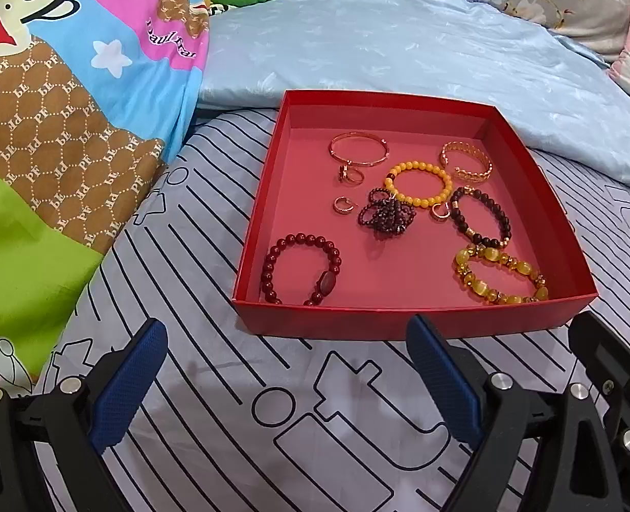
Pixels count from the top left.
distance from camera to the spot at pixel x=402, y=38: 44.5 cm.
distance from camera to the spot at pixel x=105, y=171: 27.7 cm.
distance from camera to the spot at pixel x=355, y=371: 18.7 cm.
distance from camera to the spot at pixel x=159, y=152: 30.3 cm.
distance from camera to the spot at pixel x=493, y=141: 29.6 cm.
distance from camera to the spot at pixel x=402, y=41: 43.3 cm.
